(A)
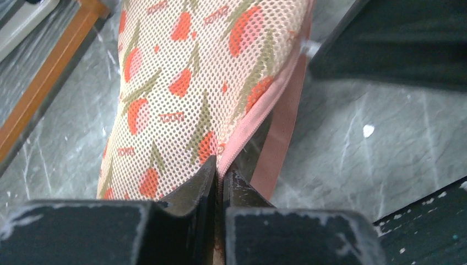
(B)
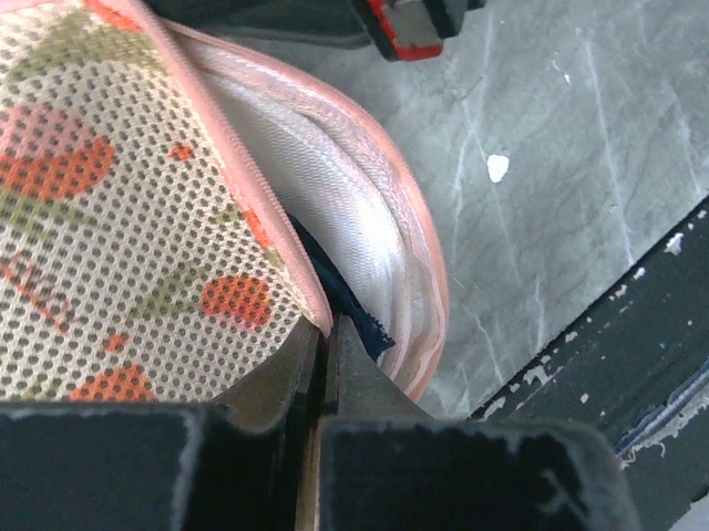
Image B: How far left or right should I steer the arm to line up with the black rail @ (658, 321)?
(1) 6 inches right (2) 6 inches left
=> (1)
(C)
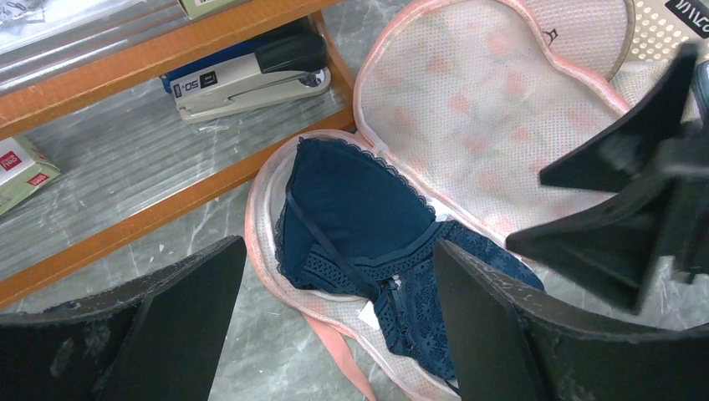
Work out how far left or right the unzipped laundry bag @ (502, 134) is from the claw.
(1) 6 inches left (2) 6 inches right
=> (2)
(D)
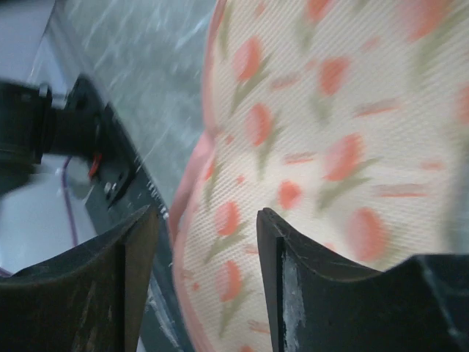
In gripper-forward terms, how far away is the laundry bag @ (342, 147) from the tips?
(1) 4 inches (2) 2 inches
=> (2)
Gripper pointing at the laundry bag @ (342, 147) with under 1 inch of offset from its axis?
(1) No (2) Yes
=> (1)
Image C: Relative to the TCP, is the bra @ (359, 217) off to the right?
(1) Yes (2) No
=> (1)
